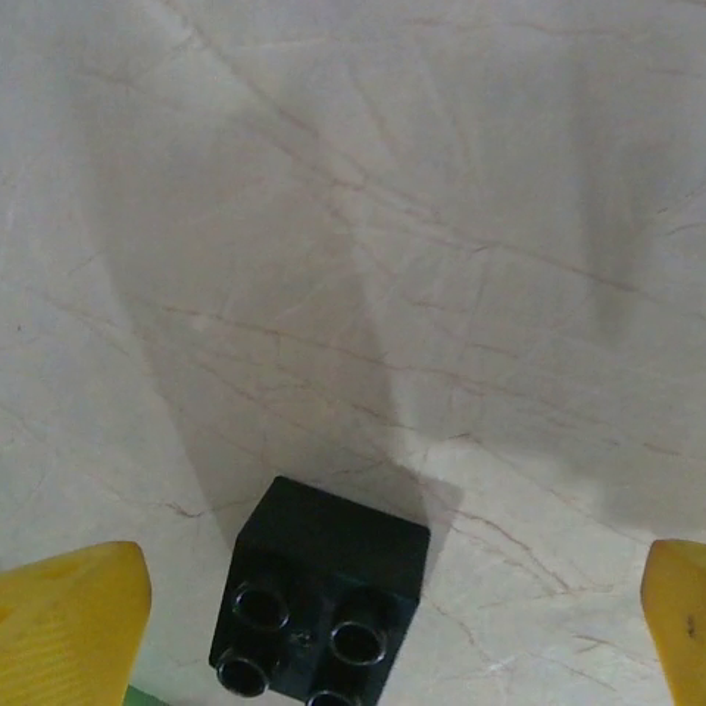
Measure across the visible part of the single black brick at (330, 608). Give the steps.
True size ~ 3.0 cm
Endpoints: (229, 575), (404, 633)
Size in the image = sqrt((404 - 229)**2 + (633 - 575)**2) = 184 px
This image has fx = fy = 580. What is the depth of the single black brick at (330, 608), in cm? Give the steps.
Distance = focal length * true size / size in the image = 580 * 3.0 / 184 = 9.5 cm
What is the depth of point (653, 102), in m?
0.080
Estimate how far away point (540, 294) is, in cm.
9.1
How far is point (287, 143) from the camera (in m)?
0.090
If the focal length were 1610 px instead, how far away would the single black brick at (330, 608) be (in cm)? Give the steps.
Distance = focal length * true size / size in the image = 1610 * 3.0 / 184 = 26.2 cm
